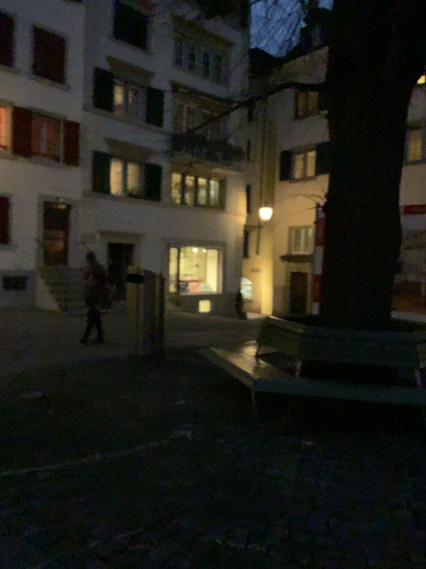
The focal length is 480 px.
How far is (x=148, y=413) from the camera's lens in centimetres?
374

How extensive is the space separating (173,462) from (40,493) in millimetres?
797

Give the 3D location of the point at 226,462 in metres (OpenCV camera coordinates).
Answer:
(0.09, 1.11, 2.89)

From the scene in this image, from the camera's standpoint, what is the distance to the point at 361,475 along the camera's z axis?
9.00 feet

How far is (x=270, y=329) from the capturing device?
4359mm

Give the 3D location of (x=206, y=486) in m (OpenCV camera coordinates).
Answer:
(-0.03, 1.12, 2.56)

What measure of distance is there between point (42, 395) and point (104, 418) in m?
0.81

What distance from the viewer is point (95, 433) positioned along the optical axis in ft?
10.8

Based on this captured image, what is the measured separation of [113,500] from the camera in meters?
2.35

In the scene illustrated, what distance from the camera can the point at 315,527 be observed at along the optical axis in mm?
2195

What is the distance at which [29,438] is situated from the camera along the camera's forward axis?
3.13 meters

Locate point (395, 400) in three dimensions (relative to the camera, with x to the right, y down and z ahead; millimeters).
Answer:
(1312, 872, 3420)

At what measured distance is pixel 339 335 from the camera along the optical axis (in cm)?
379

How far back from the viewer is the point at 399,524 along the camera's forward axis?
226 cm
